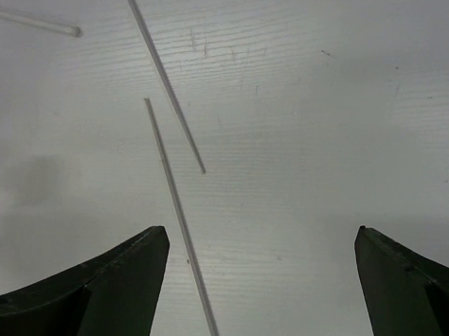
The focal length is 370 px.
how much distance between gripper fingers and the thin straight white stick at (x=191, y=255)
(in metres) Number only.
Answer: 0.175
